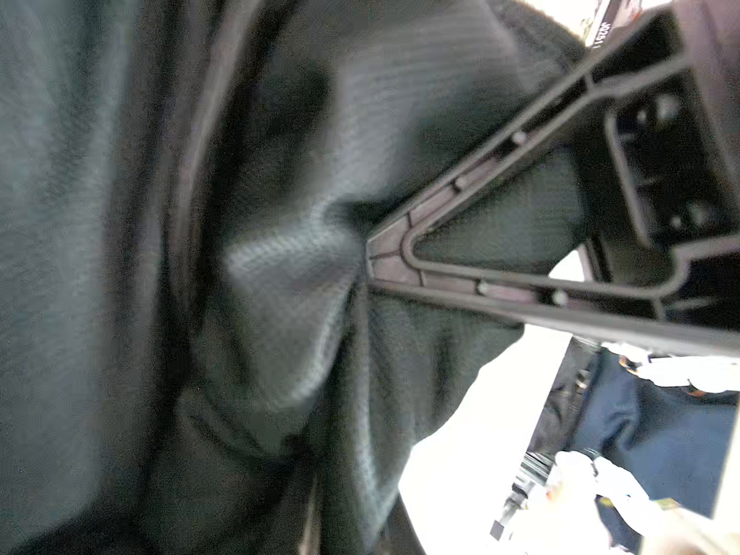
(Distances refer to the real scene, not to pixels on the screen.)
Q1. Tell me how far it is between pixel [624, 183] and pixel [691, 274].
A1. 0.022 meters

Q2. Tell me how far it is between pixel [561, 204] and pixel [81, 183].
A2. 0.107 meters

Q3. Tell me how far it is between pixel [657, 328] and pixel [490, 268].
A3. 0.034 meters

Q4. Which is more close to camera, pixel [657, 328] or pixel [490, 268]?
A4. pixel [657, 328]

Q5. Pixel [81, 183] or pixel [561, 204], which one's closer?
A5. pixel [81, 183]

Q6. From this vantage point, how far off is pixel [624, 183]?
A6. 0.070 meters

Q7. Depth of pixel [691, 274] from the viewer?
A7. 0.069 meters

